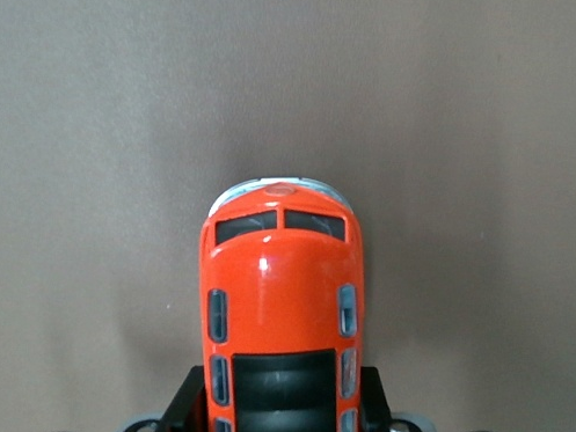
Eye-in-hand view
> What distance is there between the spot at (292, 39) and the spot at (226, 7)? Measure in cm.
roughly 2.4 centimeters
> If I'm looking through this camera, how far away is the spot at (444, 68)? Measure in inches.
roughly 6.3 inches
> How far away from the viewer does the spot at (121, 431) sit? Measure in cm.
roughly 12.3 centimeters
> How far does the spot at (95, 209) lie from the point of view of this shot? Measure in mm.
roughly 158 millimeters
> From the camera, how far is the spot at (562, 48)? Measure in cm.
roughly 16.1 centimeters
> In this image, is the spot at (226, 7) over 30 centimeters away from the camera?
nope
